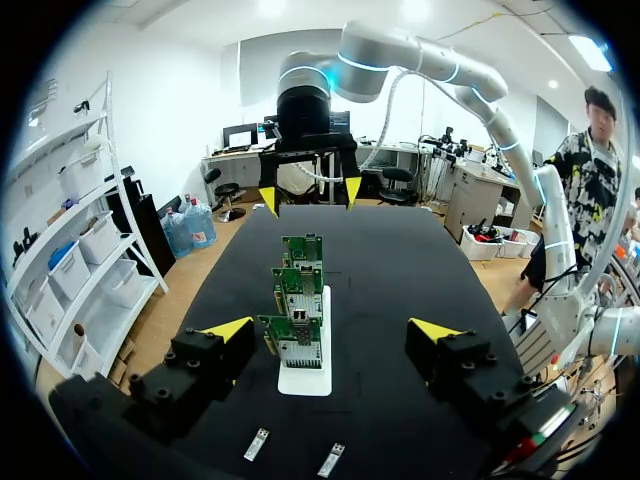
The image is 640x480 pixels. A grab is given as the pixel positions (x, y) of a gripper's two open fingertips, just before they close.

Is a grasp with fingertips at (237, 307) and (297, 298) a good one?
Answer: No

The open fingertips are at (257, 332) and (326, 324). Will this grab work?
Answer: Yes

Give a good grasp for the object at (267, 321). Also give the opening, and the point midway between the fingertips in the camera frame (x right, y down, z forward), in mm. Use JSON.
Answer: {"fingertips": [[254, 330], [330, 331]], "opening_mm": 86, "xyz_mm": [-42, 96, 214]}

